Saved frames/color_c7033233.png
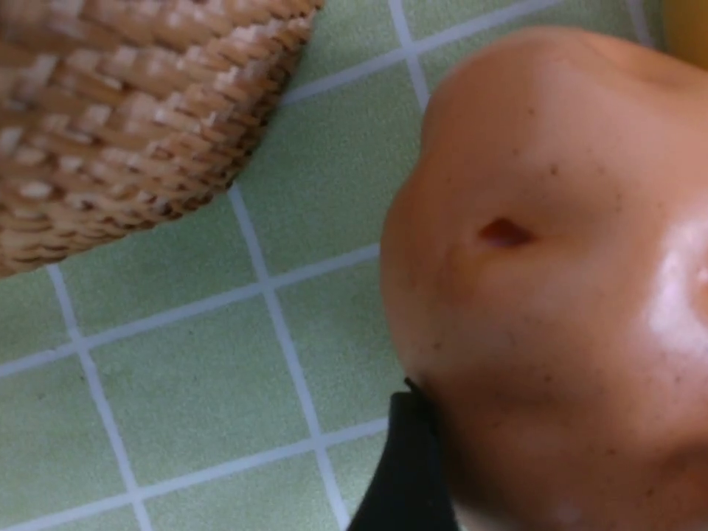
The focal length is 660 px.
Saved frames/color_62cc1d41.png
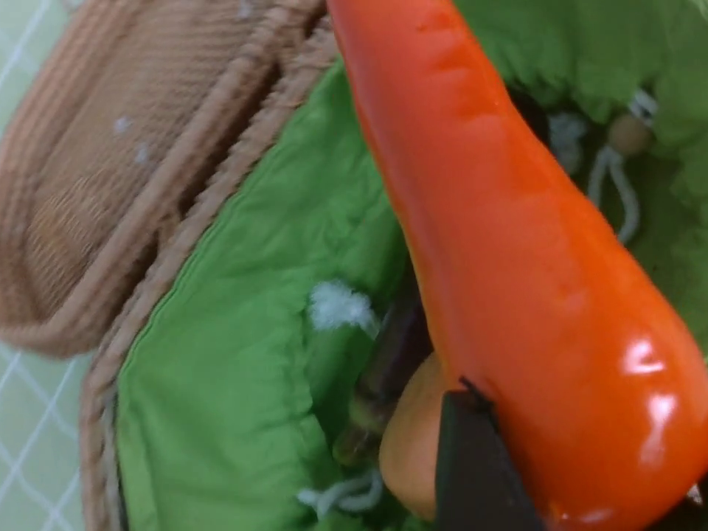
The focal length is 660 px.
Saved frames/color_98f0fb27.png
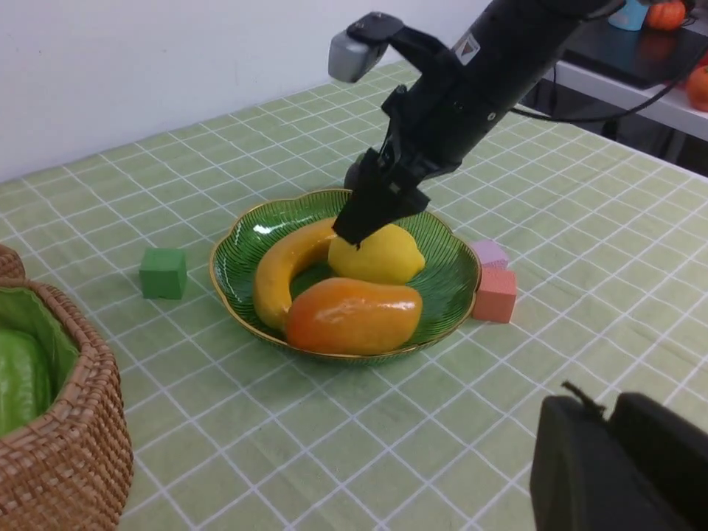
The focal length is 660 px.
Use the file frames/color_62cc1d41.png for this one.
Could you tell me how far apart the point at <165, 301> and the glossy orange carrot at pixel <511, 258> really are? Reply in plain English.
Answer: 14.4 centimetres or so.
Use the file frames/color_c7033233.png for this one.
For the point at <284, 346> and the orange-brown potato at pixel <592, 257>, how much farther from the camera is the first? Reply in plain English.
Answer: 7.4 centimetres.
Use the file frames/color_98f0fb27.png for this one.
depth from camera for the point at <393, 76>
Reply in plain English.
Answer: Its depth is about 102.9 centimetres.
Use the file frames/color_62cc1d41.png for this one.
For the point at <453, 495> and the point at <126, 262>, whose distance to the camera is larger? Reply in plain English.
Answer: I think the point at <126, 262>.
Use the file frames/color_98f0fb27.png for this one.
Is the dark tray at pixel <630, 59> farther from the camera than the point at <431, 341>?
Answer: yep
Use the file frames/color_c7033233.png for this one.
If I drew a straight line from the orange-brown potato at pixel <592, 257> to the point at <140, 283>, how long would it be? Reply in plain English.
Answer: Just about 10.7 centimetres.
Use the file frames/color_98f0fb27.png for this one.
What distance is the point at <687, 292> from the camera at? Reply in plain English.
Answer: I'd say 64.7 centimetres.
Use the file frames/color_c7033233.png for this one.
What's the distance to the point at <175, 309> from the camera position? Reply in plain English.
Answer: The depth is 15.2 centimetres.
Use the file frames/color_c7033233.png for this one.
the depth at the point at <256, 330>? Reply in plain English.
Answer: 15.2 centimetres from the camera.
